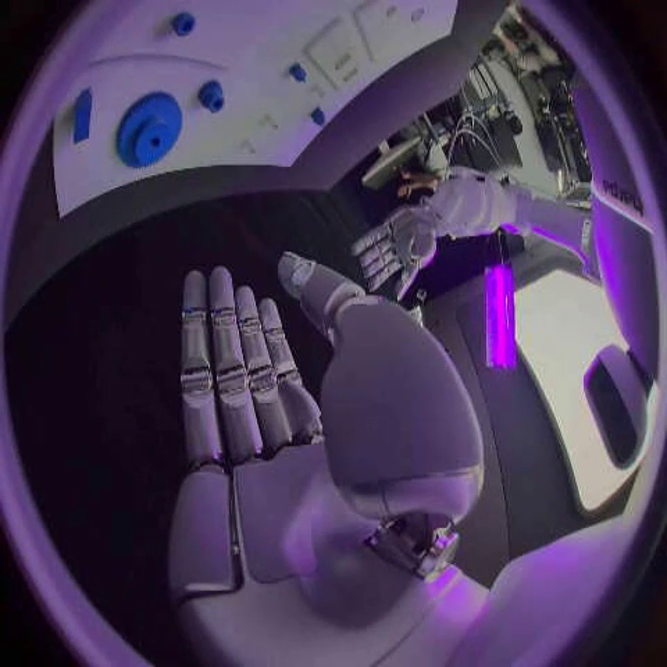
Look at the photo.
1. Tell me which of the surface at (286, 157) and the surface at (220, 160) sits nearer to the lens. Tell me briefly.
The surface at (220, 160), it seems.
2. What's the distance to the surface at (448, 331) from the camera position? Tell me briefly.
About 2.371 m.
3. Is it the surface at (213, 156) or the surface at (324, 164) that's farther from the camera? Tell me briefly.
I'd go with the surface at (324, 164).
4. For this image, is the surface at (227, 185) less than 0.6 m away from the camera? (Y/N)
Y
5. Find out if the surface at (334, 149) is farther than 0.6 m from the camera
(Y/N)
N
